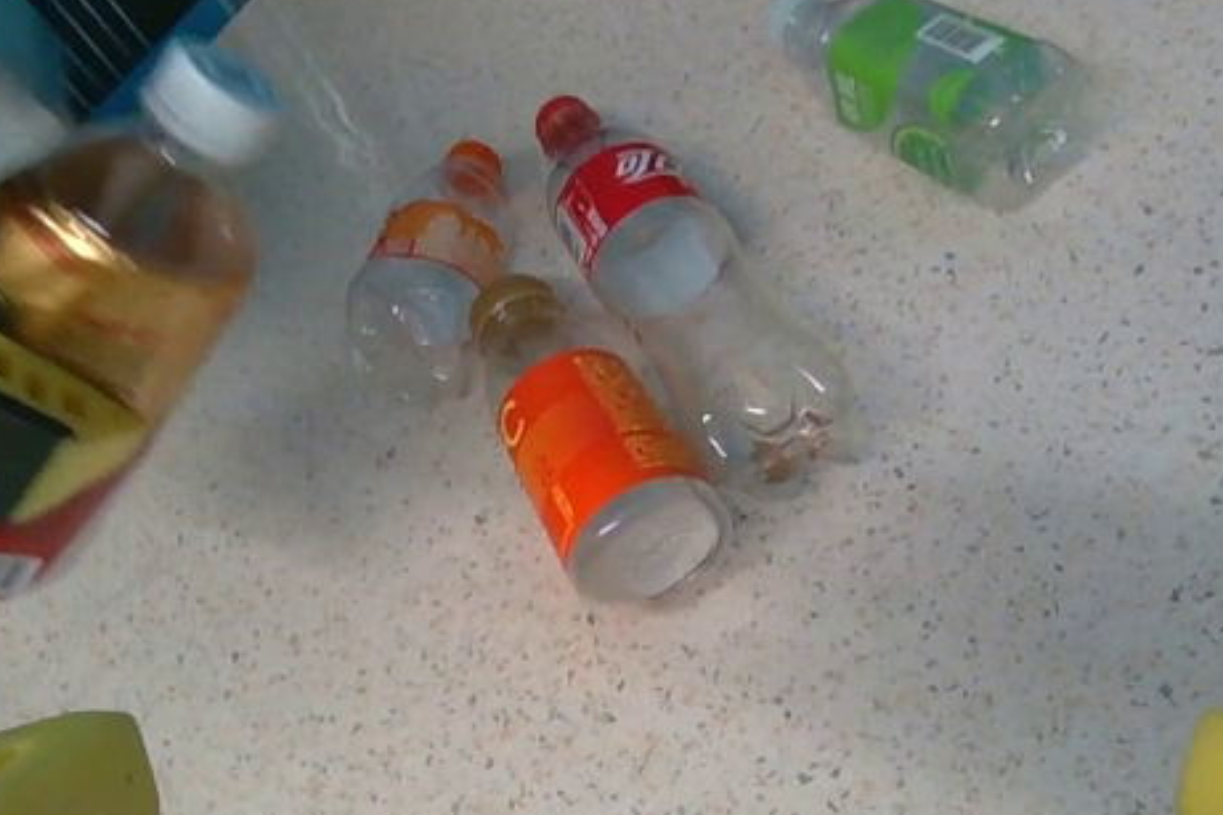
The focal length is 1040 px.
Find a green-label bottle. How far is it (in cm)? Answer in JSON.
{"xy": [948, 78], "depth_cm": 41.0}
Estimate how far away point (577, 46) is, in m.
0.61
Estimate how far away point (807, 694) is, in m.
0.34
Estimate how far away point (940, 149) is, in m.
0.42
